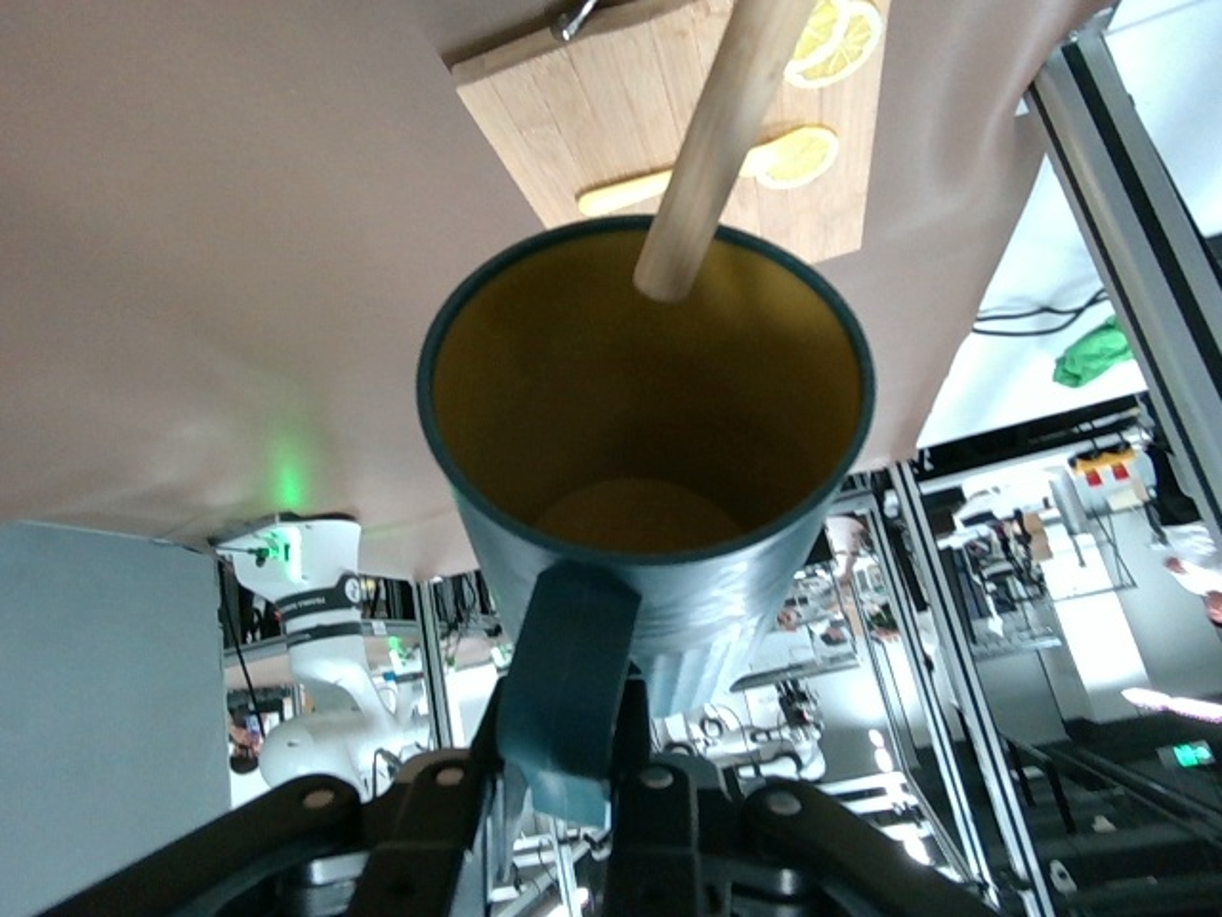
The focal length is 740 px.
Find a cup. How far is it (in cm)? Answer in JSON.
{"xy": [646, 457], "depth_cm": 21.3}
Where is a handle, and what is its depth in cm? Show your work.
Location: (718, 138)
Opposite edges: (687, 131), (744, 155)
Apparent size = √((744 - 687)² + (155 - 131)²) = 62 px
True size ≈ 1.0 cm
Distance from the camera = focal length · true size / apparent size = 740 · 1.0 / 62 = 11.9 cm
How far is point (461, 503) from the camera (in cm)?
13.2
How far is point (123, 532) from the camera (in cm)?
101.1
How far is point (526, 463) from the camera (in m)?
0.19
